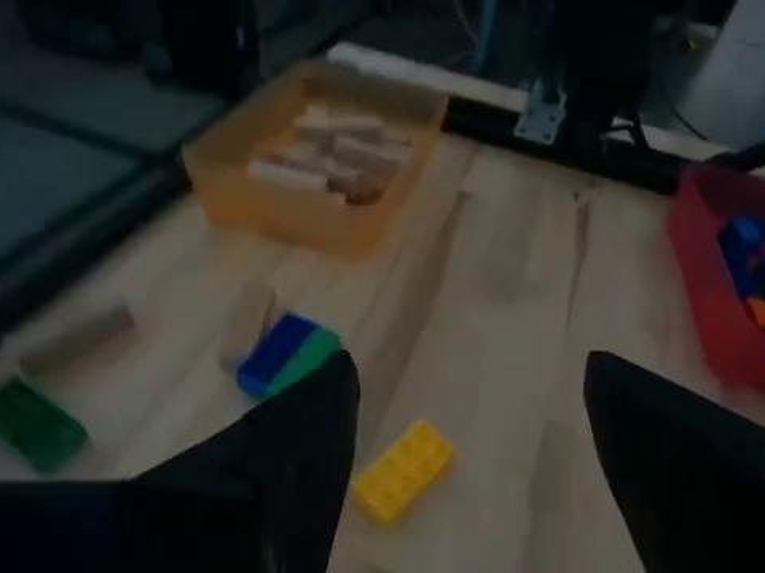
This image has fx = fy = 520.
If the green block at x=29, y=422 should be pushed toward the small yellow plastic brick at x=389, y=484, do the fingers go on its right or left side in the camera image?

left

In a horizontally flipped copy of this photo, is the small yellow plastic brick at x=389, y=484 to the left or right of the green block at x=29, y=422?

left

